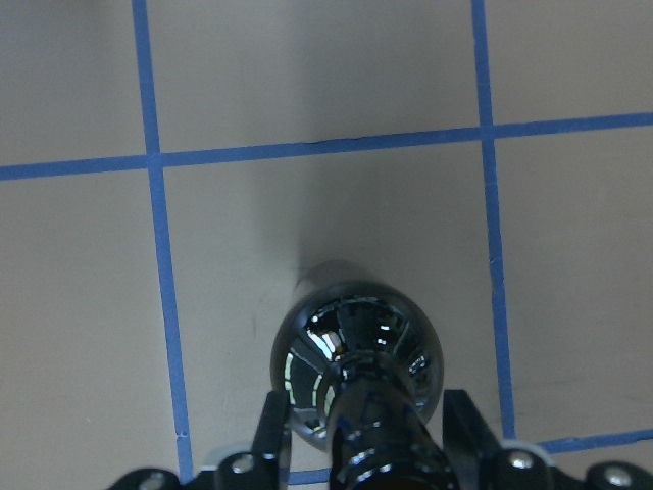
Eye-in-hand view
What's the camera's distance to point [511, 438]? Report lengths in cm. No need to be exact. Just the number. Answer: 36
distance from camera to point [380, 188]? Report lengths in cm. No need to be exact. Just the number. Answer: 34
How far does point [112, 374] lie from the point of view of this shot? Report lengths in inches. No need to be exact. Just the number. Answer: 13
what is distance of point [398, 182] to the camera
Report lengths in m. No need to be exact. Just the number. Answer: 0.34
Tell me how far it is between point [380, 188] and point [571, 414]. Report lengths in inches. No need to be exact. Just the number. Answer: 9
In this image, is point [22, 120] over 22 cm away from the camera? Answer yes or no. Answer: yes
